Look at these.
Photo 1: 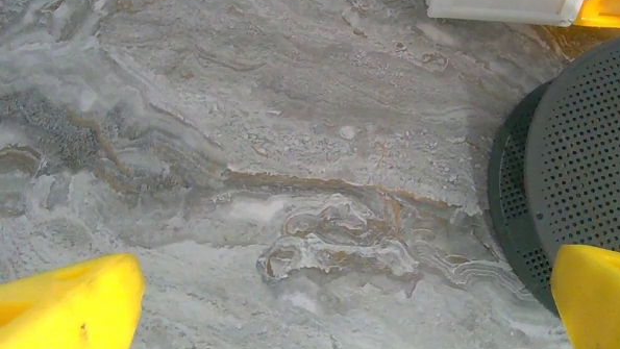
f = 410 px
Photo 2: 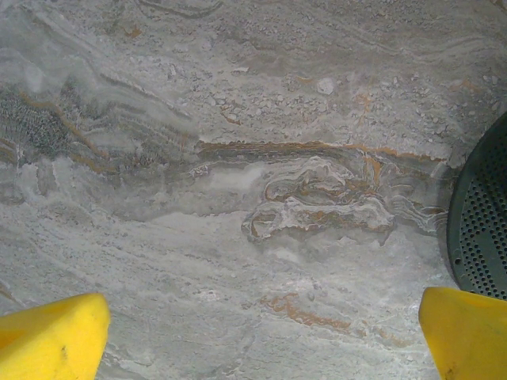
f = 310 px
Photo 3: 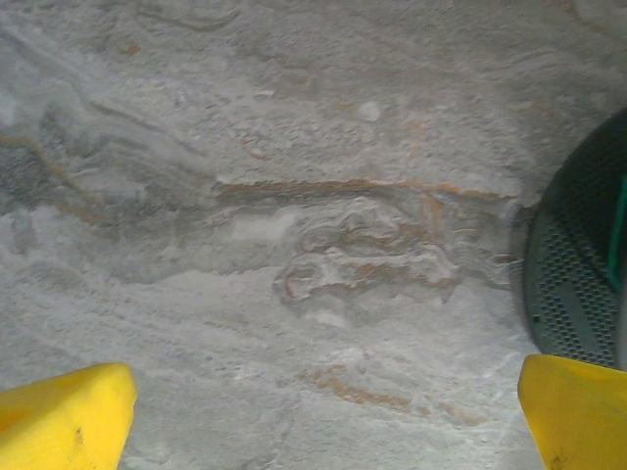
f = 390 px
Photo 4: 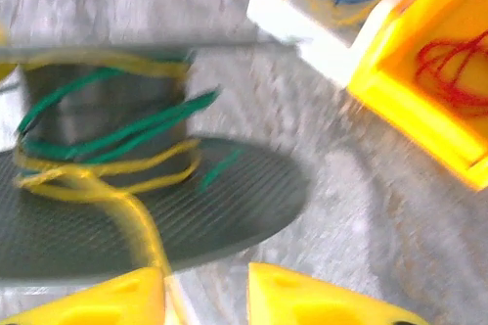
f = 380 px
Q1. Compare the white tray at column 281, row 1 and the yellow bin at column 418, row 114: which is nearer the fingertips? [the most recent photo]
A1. The yellow bin.

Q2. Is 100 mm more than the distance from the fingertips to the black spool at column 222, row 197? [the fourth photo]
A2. Yes.

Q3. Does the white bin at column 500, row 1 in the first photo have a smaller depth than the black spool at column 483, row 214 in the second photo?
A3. No.

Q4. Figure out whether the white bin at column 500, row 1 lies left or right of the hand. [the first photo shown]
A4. Right.

